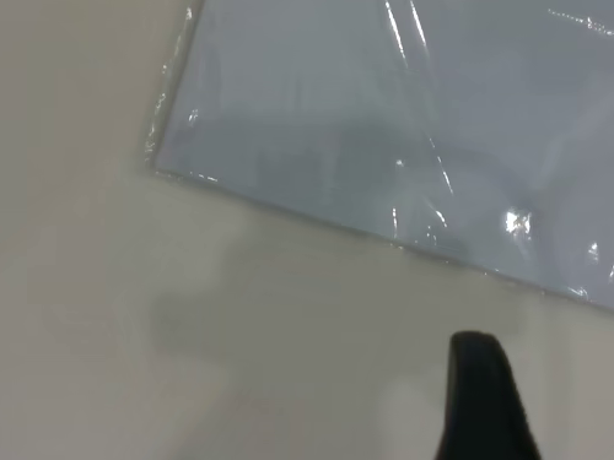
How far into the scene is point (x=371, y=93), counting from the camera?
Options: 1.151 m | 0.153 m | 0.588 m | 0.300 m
0.300 m
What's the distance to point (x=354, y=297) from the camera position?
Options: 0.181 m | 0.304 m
0.304 m
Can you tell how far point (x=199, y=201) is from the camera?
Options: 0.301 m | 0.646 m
0.301 m
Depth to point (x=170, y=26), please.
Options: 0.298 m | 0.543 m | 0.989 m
0.298 m
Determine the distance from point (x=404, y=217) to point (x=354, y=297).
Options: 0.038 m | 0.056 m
0.038 m
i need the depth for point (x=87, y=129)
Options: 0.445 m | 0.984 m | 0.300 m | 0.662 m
0.300 m
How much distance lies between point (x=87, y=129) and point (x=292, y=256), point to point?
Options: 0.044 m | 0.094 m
0.094 m
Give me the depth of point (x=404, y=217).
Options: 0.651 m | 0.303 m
0.303 m
